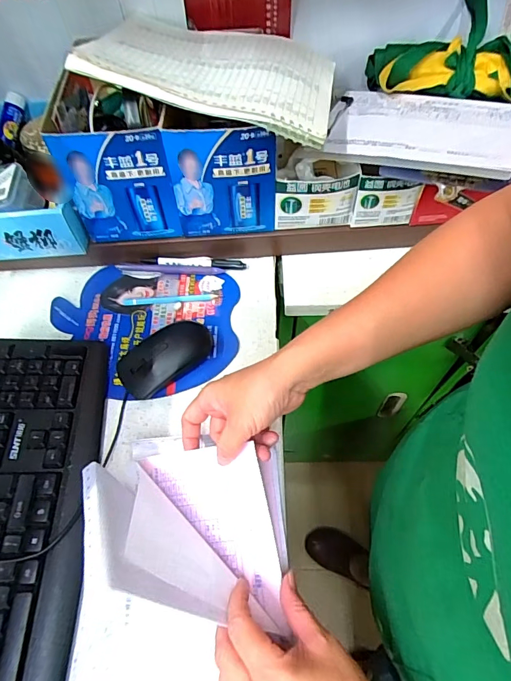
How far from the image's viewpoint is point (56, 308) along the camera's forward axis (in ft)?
1.716

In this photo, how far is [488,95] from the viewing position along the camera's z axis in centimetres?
48.4

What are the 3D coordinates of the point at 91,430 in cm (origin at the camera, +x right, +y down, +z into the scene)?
(-17.3, 9.4, 43.1)

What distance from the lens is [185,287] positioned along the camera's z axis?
542 mm

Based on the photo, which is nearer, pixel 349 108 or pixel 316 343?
pixel 316 343

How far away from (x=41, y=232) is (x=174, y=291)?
6.59 inches

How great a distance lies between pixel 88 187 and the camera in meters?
0.464

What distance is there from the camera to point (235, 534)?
356mm

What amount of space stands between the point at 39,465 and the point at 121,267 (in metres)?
0.275

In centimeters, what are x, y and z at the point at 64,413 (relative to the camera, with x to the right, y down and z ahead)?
(-19.7, 7.5, 42.4)

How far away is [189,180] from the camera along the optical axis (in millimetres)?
454

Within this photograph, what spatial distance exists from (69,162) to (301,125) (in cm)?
24.9

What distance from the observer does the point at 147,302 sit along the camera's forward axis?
0.526 metres

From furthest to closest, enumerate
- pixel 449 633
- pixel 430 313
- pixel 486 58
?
pixel 486 58 → pixel 430 313 → pixel 449 633

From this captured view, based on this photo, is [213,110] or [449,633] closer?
[449,633]

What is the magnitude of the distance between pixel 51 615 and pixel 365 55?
2.315 feet

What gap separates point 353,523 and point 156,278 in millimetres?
903

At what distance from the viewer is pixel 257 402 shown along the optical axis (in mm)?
328

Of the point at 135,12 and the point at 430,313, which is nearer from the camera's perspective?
the point at 430,313

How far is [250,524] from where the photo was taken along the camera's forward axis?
0.351 meters

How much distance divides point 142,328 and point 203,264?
120mm

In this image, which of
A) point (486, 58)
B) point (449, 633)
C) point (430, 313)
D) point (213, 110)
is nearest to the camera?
point (449, 633)

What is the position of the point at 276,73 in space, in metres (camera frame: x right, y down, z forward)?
(0.023, -0.290, 0.444)
